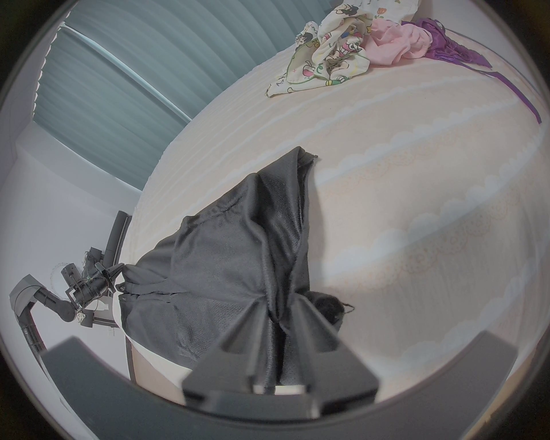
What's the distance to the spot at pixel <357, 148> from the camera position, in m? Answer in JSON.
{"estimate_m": 0.124}
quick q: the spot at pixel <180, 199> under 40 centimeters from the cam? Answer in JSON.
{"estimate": true}
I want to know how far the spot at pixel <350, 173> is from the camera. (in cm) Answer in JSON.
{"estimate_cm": 11.9}
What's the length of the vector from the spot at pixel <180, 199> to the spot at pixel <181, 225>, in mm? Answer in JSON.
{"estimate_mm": 101}
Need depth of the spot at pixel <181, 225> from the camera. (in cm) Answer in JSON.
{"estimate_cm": 23.9}
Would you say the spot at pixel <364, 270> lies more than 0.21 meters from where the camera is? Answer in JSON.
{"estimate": false}
